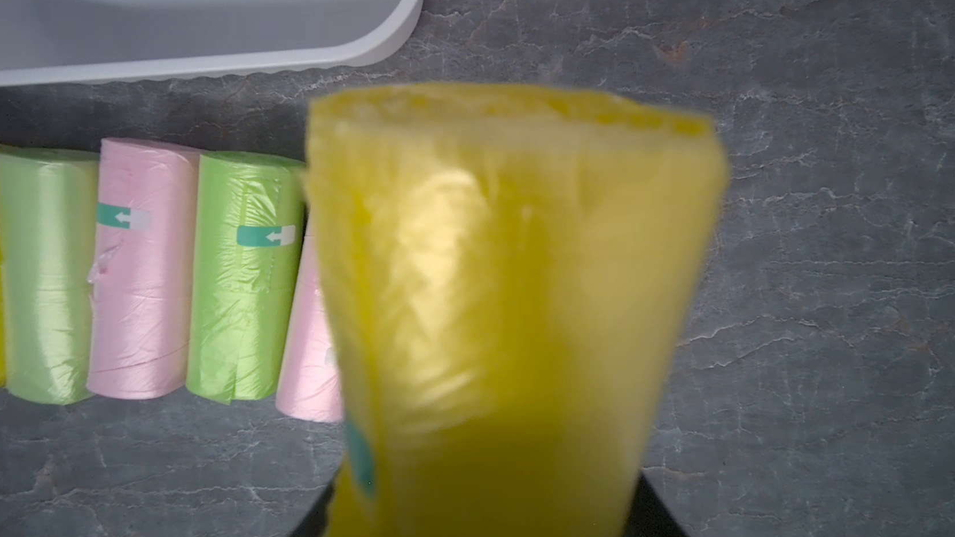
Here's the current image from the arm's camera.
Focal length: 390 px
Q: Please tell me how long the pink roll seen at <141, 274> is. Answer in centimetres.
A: 12.8
